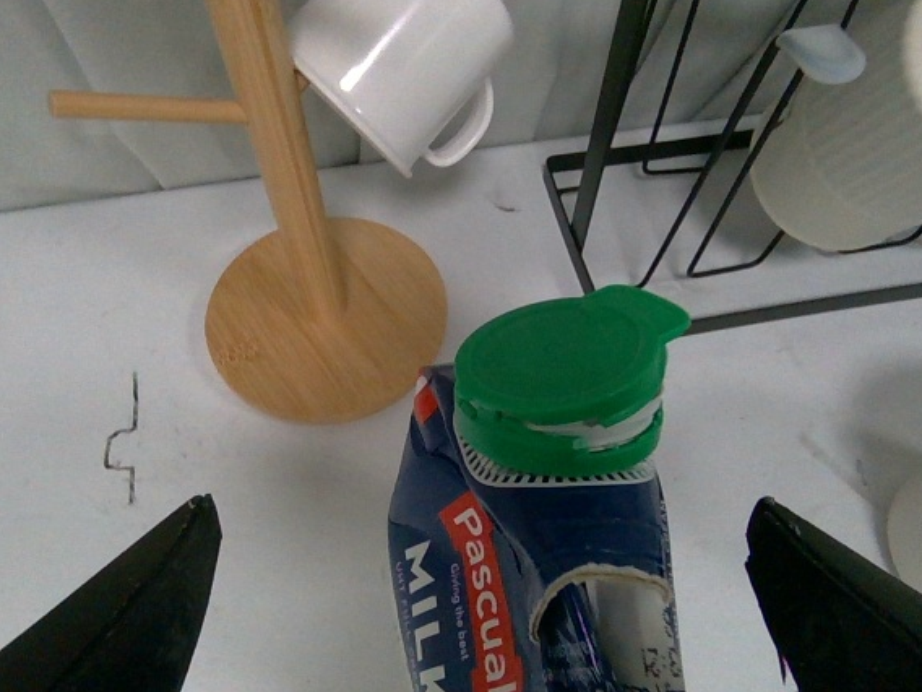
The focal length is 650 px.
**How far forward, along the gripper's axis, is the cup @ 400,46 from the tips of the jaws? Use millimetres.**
Around 168 millimetres to go.

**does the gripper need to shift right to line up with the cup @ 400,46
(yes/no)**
no

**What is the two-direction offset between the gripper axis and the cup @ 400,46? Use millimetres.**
It's 13 millimetres left and 54 millimetres up in the gripper's frame.

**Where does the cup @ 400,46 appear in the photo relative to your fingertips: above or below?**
In the photo, the cup @ 400,46 is above the fingertips.

